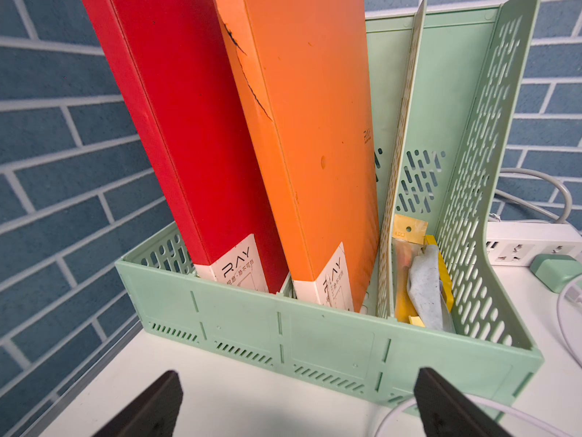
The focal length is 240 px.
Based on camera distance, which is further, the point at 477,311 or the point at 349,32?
the point at 349,32

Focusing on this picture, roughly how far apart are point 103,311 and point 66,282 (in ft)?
0.194

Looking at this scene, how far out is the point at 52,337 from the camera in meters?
0.252

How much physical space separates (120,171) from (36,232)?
0.339 feet

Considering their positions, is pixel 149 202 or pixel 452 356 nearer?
pixel 452 356

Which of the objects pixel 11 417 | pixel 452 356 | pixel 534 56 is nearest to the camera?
pixel 452 356

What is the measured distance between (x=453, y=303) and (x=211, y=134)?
0.289 metres

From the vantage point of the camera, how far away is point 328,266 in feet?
0.641

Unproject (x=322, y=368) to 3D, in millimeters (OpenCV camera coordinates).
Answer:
(26, 116, 194)

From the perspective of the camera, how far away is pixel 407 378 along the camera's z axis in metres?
0.167

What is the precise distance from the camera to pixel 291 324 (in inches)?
7.28

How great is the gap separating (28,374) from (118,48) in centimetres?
29.3

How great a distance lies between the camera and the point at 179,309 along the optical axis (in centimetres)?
22.7

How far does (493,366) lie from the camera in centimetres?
14.1

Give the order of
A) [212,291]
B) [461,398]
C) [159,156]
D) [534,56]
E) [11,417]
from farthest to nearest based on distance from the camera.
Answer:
[534,56]
[11,417]
[212,291]
[159,156]
[461,398]

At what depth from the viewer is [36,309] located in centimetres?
23.9

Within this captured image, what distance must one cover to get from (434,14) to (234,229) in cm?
31.4

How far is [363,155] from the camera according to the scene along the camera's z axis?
28.9cm

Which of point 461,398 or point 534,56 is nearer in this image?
point 461,398

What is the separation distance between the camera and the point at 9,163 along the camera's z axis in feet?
0.710

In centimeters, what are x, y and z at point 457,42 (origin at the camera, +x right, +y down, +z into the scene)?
(19.0, -18.6, 28.3)

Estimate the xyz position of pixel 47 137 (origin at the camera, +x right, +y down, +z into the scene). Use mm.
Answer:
(-227, -70, 240)

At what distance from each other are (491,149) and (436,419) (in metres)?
0.246
